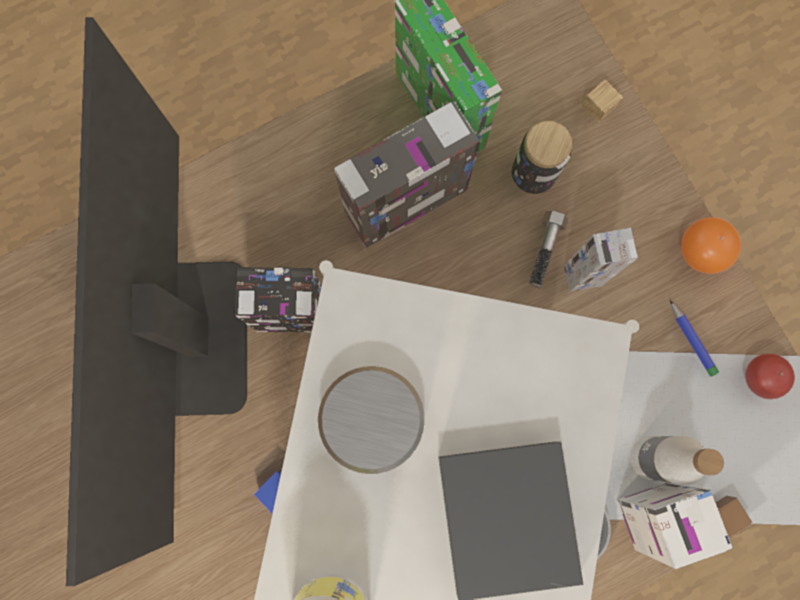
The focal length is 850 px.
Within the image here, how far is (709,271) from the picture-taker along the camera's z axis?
1195 mm

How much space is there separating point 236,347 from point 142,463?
0.271 m

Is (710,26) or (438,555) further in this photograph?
(710,26)

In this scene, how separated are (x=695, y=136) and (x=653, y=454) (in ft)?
4.314

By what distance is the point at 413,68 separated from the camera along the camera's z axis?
1175 mm

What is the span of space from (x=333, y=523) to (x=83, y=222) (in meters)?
0.380

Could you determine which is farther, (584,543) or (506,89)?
(506,89)

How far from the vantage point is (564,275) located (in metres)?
1.238

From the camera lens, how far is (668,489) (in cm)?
111.8

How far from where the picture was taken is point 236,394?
120.0cm

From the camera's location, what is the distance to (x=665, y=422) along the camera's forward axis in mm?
1200

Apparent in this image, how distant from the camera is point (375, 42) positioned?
221.0 cm

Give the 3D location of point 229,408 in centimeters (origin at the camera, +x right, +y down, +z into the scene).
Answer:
(-24.0, 15.2, 119.7)

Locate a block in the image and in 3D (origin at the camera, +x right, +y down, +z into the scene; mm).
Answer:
(601, 100), at (294, -291, 1242)

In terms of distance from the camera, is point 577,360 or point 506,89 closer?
point 577,360

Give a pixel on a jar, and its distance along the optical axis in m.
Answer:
[541, 157], 1.131 m

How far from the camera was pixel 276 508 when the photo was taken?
694mm

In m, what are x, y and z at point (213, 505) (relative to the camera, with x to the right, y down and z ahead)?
(-0.259, 0.286, 1.185)

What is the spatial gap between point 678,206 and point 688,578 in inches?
43.68
